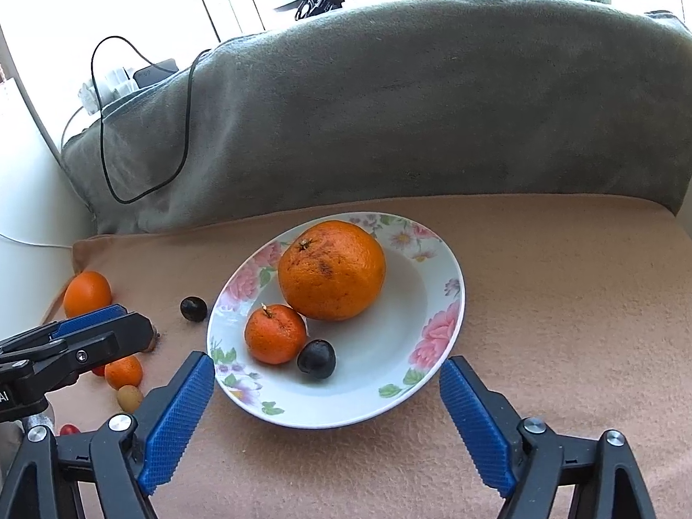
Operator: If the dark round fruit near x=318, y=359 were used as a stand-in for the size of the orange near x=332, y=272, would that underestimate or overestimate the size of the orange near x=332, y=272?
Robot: Underestimate
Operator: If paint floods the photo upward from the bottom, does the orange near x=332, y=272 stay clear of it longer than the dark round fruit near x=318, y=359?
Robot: Yes
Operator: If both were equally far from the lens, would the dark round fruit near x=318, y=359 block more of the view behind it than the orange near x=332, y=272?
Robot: No
